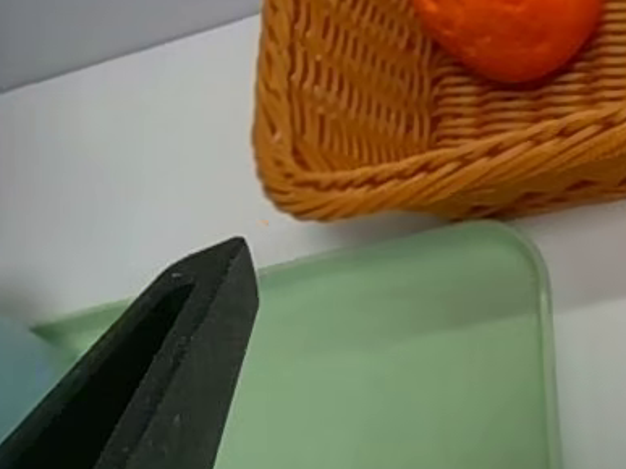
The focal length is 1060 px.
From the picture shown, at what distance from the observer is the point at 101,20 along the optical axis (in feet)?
1.936

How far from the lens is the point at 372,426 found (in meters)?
0.415

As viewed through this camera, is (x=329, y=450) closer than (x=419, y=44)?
Yes

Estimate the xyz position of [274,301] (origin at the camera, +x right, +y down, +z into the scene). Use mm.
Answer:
(-14, 29, 467)

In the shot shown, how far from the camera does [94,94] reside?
610 mm

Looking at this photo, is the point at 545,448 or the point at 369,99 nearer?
the point at 545,448

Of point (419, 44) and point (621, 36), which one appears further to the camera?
point (419, 44)

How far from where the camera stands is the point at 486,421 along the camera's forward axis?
0.392 meters

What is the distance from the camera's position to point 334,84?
426mm

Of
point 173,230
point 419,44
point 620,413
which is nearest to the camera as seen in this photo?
point 620,413

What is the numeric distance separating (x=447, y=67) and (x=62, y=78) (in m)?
0.249

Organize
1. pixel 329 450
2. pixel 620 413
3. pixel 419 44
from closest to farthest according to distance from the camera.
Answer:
pixel 620 413 < pixel 329 450 < pixel 419 44

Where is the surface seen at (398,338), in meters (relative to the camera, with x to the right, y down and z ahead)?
(0.035, 0.042, 0.428)

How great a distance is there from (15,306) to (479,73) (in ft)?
0.860

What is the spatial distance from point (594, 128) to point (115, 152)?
1.032ft

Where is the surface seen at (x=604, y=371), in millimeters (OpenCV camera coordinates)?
(108, 51, 381)

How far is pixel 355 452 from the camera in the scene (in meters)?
0.415

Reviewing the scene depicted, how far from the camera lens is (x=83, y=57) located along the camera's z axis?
617 millimetres

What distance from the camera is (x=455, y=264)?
1.409ft

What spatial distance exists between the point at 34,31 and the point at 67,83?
3.5 cm

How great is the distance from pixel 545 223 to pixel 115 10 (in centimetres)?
26.9

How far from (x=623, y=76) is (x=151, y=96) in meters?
0.264

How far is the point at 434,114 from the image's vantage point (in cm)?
46.0
